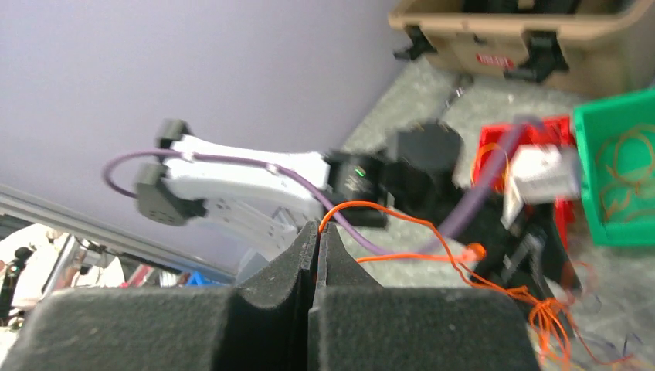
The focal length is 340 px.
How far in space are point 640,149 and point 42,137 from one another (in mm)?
977

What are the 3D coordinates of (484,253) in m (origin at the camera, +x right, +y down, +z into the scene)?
(0.145, 0.067, 0.319)

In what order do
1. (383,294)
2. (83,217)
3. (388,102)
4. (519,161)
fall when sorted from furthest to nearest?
(388,102), (83,217), (519,161), (383,294)

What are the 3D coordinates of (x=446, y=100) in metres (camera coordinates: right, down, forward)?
(0.246, -0.183, 0.729)

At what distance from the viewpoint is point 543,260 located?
13.54 inches

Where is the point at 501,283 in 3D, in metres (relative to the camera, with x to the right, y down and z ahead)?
(0.159, 0.094, 0.315)

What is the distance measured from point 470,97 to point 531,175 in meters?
0.460

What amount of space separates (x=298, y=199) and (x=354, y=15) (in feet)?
2.013

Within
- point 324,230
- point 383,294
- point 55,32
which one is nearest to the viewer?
point 383,294

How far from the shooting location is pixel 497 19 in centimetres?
49.3

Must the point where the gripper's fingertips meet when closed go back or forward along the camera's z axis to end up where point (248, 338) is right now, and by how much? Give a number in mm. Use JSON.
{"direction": "back", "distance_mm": 109}

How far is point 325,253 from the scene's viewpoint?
0.100 metres

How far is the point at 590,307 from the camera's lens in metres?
0.407

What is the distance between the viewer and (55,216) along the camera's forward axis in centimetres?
64.8

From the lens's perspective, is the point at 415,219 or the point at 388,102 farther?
the point at 388,102

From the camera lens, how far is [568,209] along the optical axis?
0.434 meters

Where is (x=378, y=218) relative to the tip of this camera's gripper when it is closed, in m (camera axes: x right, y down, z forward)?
(0.054, 0.018, 0.206)

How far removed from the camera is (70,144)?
25.46 inches

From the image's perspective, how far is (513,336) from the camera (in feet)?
0.098

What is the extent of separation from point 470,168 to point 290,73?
456 millimetres

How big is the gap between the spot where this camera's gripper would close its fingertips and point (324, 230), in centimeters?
2.3

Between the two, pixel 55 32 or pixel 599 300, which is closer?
pixel 599 300

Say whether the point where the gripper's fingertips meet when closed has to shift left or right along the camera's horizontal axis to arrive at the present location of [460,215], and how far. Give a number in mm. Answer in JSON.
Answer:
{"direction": "right", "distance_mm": 130}

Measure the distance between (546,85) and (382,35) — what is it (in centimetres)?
42.5

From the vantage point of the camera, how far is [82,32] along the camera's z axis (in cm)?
58.6
